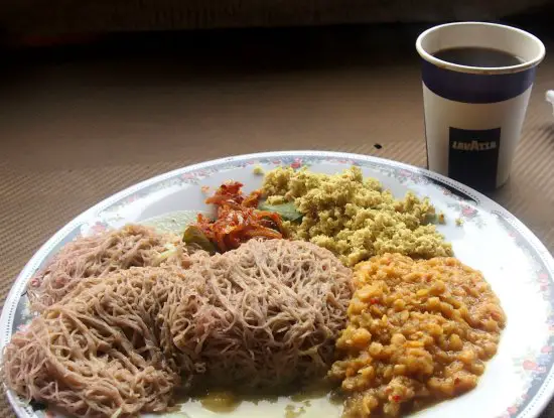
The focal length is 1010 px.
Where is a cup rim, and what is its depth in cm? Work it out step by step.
Pixel: (480, 68)
Endpoints: (416, 47), (544, 55)
Span in the image = √((544 − 416)² + (55 − 47)²) = 128 px
Actual span ≈ 6.9 cm
Depth = focal length × actual span ÷ span in the image = 1010 × 6.9 ÷ 128 = 54.4 cm
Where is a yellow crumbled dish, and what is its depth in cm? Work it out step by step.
Pixel: (356, 215)
Endpoints: (263, 186), (450, 245)
Span in the image = √((450 − 263)² + (245 − 186)²) = 196 px
Actual span ≈ 10.3 cm
Depth = focal length × actual span ÷ span in the image = 1010 × 10.3 ÷ 196 = 53.1 cm
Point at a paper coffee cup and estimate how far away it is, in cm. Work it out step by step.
Pixel: (476, 101)
Endpoints: (468, 183), (482, 24)
Span in the image = √((482 − 468)² + (183 − 24)²) = 160 px
Actual span ≈ 8.8 cm
Depth = focal length × actual span ÷ span in the image = 1010 × 8.8 ÷ 160 = 55.5 cm
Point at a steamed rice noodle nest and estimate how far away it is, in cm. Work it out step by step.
Pixel: (261, 314)
Endpoints: (174, 338), (352, 288)
Span in the image = √((352 − 174)² + (338 − 288)²) = 185 px
Actual span ≈ 8.6 cm
Depth = focal length × actual span ÷ span in the image = 1010 × 8.6 ÷ 185 = 47.0 cm
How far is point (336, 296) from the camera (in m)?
0.490
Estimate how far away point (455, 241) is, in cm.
52.6
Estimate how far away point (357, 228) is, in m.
0.526
